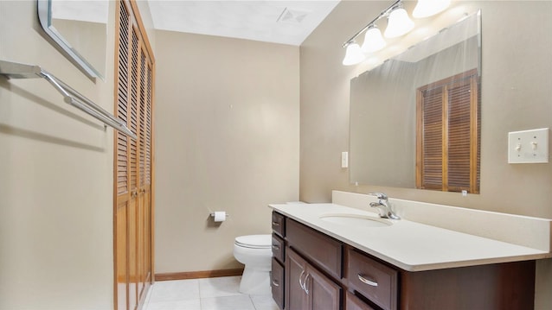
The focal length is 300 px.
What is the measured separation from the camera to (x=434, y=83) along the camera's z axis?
141 centimetres

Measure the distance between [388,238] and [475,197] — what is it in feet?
1.34

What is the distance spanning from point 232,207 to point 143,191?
3.05ft

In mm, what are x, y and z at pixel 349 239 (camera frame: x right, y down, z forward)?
(263, 305, 1091)

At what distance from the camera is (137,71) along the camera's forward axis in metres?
1.86

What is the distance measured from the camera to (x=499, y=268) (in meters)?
0.94

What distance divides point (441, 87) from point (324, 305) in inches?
43.2

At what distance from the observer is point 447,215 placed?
1.27 meters

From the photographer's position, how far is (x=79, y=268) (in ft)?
3.06

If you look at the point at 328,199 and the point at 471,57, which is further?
the point at 328,199

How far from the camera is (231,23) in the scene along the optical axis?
2636 mm

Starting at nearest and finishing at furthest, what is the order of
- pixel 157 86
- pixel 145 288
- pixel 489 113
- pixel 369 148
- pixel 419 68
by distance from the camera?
pixel 489 113 < pixel 419 68 < pixel 369 148 < pixel 145 288 < pixel 157 86

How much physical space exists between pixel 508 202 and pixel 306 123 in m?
1.97

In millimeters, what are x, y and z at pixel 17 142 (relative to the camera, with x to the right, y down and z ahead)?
(-524, -26, 615)

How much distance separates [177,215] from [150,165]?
520 millimetres

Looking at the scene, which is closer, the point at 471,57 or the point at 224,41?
the point at 471,57

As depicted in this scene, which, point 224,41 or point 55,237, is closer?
point 55,237

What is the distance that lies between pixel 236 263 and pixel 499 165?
2.38 meters

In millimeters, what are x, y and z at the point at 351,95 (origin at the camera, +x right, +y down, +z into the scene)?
(526, -415, 2106)

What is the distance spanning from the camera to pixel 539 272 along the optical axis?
967 millimetres

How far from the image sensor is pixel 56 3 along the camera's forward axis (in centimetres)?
75

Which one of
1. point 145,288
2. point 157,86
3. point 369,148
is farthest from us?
point 157,86

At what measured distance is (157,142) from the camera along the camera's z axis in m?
2.71
